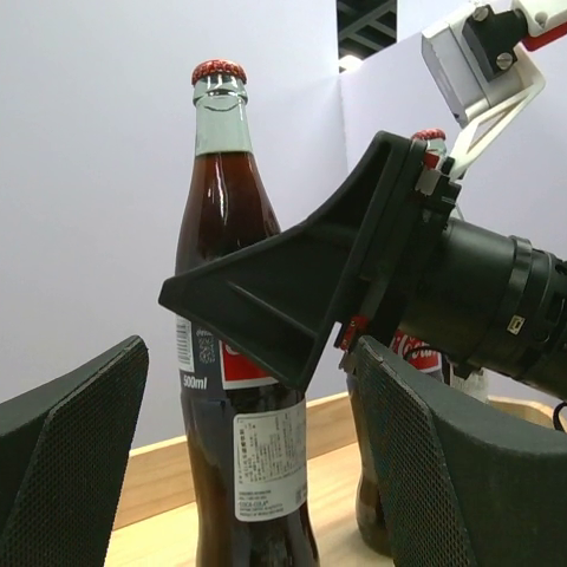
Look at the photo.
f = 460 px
**Would the tool's pointing direction hit within 2 inches of the bottle at (243, 419)?
Options: No | Yes**
No

**Does the red label at (427, 360) appear on the left or right relative to the tool tip?
Options: left | right**
right

**Is the red cap at (216, 65) on the gripper's right or left side?
Options: left | right**
left

**Can you tell how far the bottle at (243, 419) is from the camera?
Options: 8.1 inches | 5.0 inches**
8.1 inches

